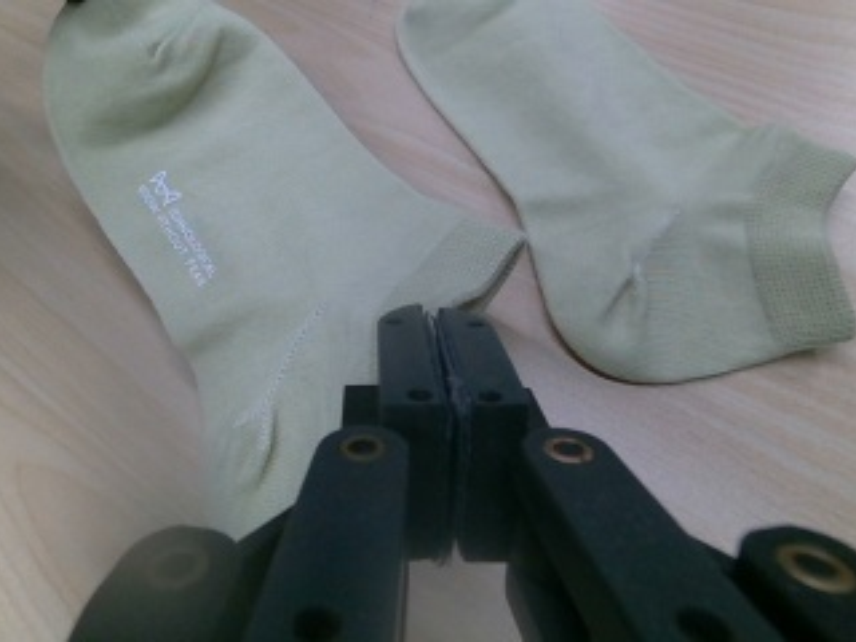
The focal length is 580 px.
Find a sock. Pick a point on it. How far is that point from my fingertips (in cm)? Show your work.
Where the fingertips would meet: at (424, 365), depth ~ 11.2 cm
Sock: at (672, 201), depth ~ 17.6 cm
Forward = object depth - fingertip depth = 17.6 - 11.2 = 6.4 cm
Right of the fingertips ~ 8.1 cm
Down from the fingertips ~ -4.5 cm
Total distance = sqrt(forward**2 + right**2 + down**2) = sqrt(6.4**2 + 8.1**2 + (-4.5)**2) = 11.3 cm
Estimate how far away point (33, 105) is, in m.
0.247
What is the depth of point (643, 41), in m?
0.215
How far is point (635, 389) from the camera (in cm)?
15.1
